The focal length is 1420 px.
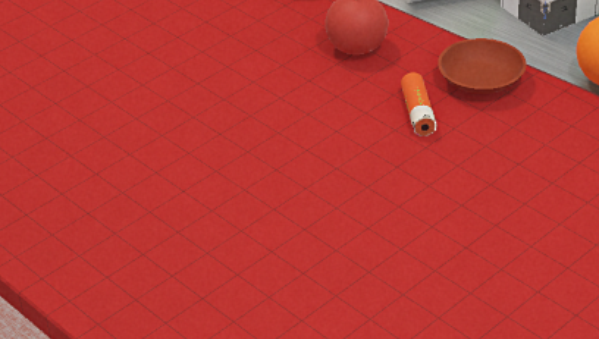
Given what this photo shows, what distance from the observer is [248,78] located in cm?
135.3

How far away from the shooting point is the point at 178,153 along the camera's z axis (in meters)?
1.27

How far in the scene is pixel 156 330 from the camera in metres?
1.10

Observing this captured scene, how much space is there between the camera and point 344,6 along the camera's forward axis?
134.4 centimetres

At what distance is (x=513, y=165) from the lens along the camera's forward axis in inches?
48.59

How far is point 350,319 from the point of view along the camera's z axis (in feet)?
3.61

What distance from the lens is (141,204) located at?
1217mm

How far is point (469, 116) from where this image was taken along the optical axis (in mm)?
1291

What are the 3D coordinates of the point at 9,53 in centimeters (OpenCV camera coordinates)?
(-28.6, -11.4, 140.5)

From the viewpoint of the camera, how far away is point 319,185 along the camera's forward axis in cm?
122.5
